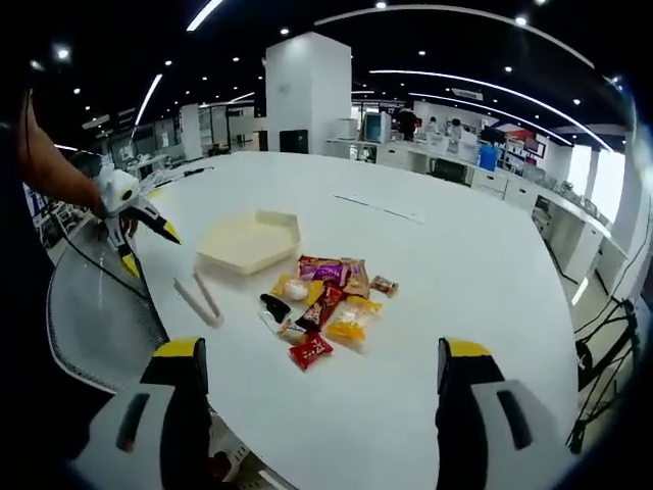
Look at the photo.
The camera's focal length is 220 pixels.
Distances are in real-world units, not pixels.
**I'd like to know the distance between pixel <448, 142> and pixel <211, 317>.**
255.8cm

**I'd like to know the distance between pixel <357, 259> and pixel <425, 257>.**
14.6cm

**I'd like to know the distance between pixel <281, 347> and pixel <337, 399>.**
9.3cm

